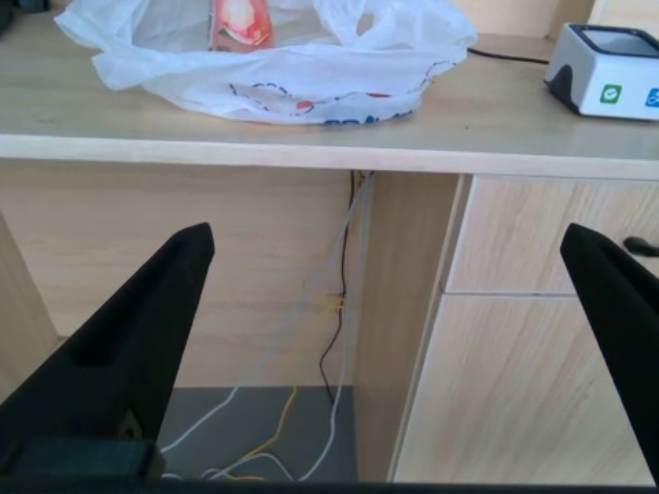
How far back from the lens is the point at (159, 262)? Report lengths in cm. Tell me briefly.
The point at (159, 262) is at a depth of 10.8 cm.
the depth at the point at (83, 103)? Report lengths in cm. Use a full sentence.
From the lens, the point at (83, 103) is about 41.4 cm away.
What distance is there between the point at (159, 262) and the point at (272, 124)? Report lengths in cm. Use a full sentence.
The straight-line distance between the point at (159, 262) and the point at (272, 124) is 29.7 cm.
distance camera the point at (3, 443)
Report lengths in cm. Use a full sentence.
As far as I can tell, the point at (3, 443) is 6.6 cm from the camera.
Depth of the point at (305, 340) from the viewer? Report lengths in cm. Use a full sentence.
The photo places the point at (305, 340) at a depth of 116.5 cm.
